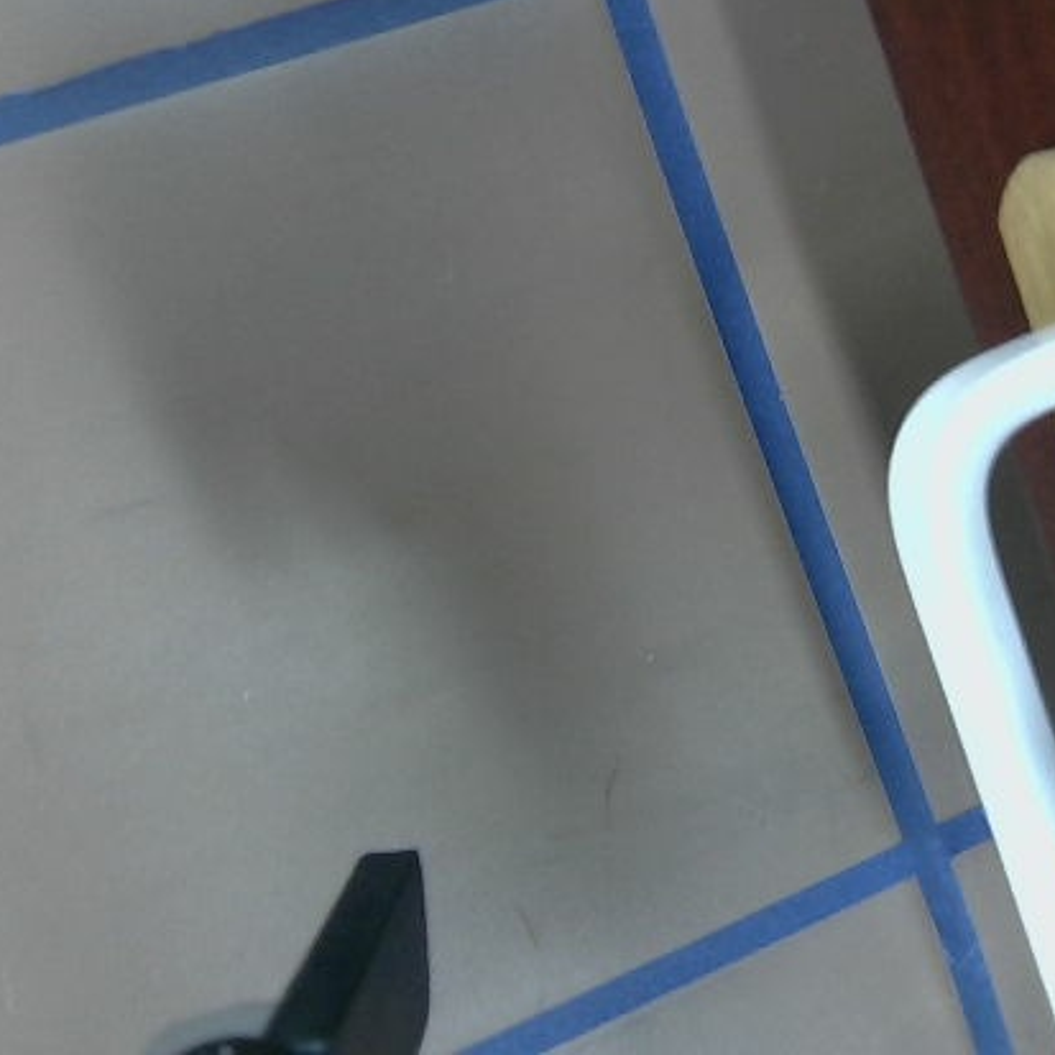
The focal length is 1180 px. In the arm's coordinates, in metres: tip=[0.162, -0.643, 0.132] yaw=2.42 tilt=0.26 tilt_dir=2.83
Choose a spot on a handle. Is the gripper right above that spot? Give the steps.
Handle: at (984, 675)
Going straight down, the gripper lands at: (611, 680)
Gap right in the picture ~ 0.018 m
Gap up in the picture ~ 0.030 m
Picture right, in the arm's axes = (cos(yaw), sin(yaw)) = (cos(2.42), sin(2.42)) = (-0.751, 0.661)
Picture up, in the arm's axes = (-sin(yaw), cos(yaw)) = (-0.661, -0.751)
Move = gap right * picture right + gap up * picture up = 0.018 * (-0.751, 0.661) + 0.030 * (-0.661, -0.751) = (-0.033, -0.011) m
Goal = tip + move = (0.162, -0.643) + (-0.033, -0.011) = (0.129, -0.654) m
Distance to move = sqrt((-0.033)**2 + (-0.011)**2) = 0.035 m
Lined up (within 0.02 m)? 0.035 >= 0.02, so no
